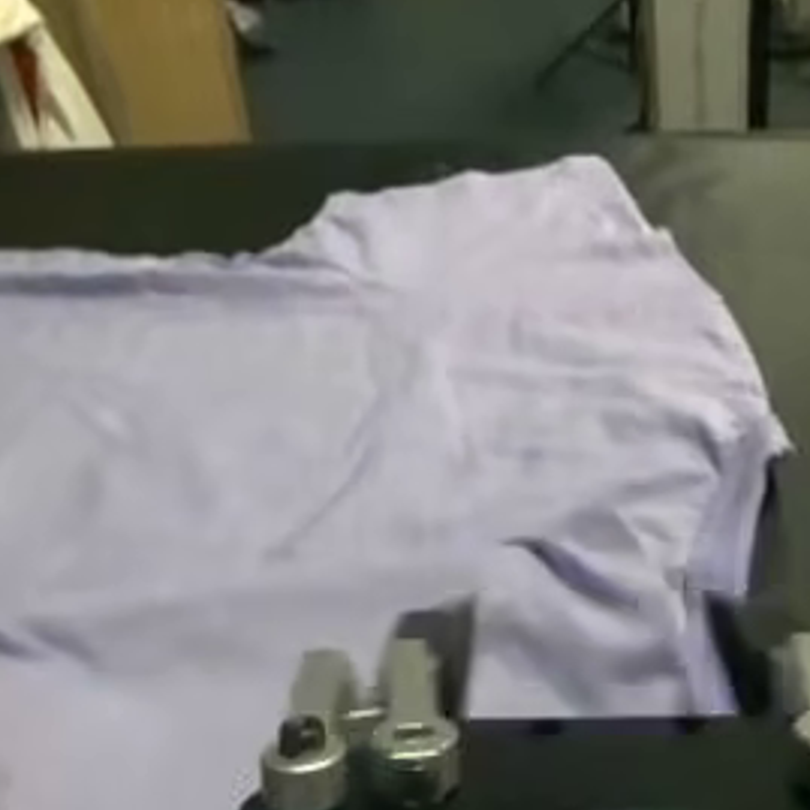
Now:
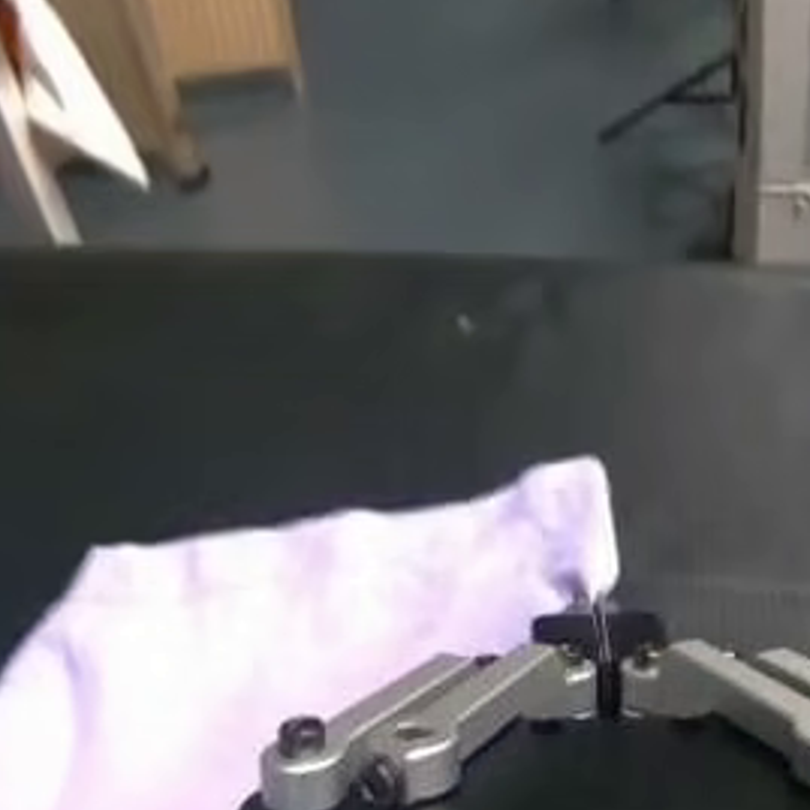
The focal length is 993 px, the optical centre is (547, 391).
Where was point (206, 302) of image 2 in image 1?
[264, 165]
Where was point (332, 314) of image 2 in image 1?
[352, 165]
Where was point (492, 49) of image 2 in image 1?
[428, 130]
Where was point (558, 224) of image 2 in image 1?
hidden
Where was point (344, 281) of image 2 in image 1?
[357, 152]
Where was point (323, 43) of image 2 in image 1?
[271, 128]
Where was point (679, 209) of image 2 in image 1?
hidden
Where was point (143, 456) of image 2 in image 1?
[240, 228]
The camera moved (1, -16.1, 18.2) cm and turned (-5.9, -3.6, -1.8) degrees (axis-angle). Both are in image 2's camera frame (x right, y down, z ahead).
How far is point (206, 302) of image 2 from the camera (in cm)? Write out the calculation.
In image 1: (264, 165)
Lens distortion: small
With the camera's turn undone = (264, 165) rotated by (5.9, 3.6, 1.8) degrees = (332, 51)
Shift in y = 51 − 302 = -251 px
Pixels from centre = 51 − 391 = -340 px
Depth = (focal length × move down − pixels from centre × move ahead) / shift = (993 × (-16.1) − (-340) × 18.2) / (-251) = (-15987.3 − (-6188)) / (-251) = -9799.3 / (-251) = 39.0 cm
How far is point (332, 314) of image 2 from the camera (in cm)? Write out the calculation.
In image 1: (352, 165)
Lens distortion: small
With the camera's turn undone = (352, 165) rotated by (5.9, 3.6, 1.8) degrees = (420, 52)
Shift in y = 52 − 314 = -262 px
Pixels from centre = 52 − 391 = -339 px
Depth = (focal length × move down − pixels from centre × move ahead) / shift = (993 × (-16.1) − (-339) × 18.2) / (-262) = (-15987.3 − (-6169.8)) / (-262) = -9817.5 / (-262) = 37.5 cm
